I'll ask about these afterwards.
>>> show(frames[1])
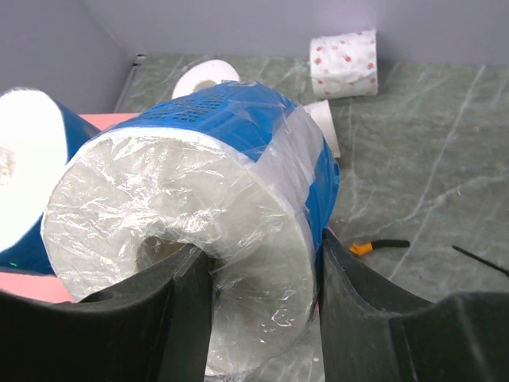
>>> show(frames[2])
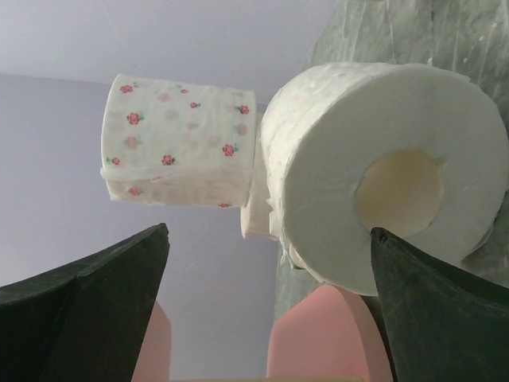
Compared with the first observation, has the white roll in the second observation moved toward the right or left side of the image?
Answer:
left
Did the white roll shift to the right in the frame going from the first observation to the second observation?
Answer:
no
